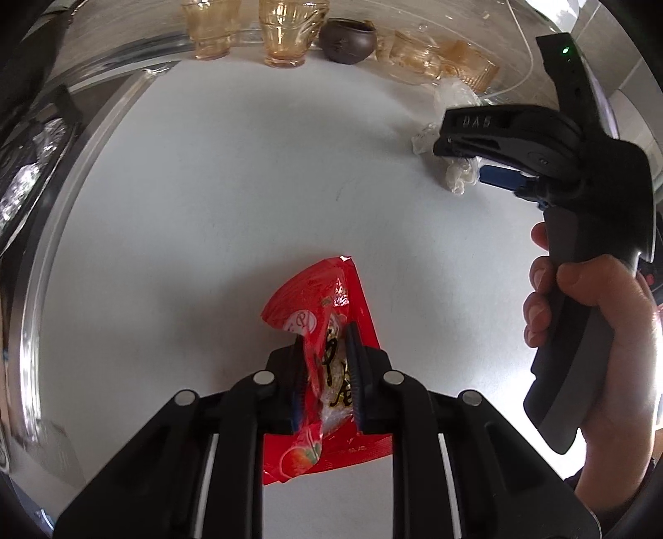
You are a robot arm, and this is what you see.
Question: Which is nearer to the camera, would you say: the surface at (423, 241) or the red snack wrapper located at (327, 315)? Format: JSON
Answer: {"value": "red snack wrapper located at (327, 315)"}

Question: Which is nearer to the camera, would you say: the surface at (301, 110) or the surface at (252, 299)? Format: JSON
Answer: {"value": "surface at (252, 299)"}

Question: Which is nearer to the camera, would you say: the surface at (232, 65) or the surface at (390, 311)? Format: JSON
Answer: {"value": "surface at (390, 311)"}

